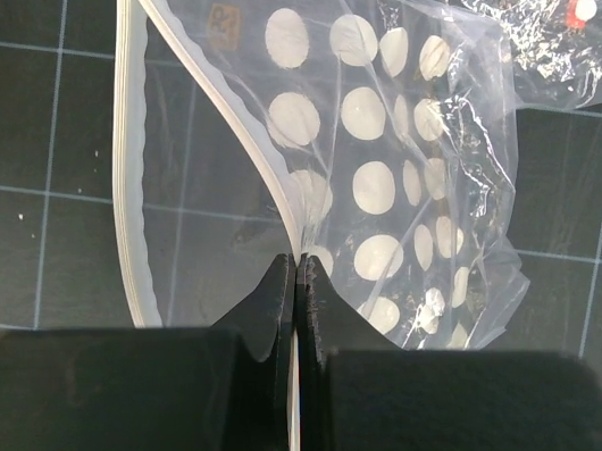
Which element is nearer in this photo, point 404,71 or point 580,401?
point 580,401

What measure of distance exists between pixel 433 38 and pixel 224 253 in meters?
0.22

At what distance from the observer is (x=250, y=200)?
13.13 inches

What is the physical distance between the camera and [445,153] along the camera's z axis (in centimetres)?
31.9

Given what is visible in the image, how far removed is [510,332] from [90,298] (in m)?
0.32

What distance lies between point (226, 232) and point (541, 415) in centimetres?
31.2

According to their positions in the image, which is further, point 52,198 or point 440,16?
point 52,198

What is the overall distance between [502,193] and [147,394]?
33.7 cm

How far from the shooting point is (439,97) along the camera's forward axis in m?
0.31

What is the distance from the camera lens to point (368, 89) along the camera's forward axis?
31.0cm

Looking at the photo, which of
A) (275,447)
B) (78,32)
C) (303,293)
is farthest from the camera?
(78,32)

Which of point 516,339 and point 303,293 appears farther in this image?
point 516,339

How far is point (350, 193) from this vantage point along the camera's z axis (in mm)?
295

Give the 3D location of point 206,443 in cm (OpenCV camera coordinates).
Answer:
(-0.7, 1.5, 3.1)

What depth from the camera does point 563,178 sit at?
32.5 cm

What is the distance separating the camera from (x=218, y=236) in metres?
0.34

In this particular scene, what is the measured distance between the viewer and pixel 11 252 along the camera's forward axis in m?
0.34

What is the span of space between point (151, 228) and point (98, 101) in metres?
0.10

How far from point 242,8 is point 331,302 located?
0.28 metres

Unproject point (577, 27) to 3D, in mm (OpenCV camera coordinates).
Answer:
(193, -138, 301)

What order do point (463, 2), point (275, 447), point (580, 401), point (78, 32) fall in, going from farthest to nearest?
point (78, 32) > point (463, 2) > point (275, 447) > point (580, 401)

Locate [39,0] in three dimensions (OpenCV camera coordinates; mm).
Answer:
(-195, -167, 324)

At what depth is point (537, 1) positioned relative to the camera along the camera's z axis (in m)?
0.30
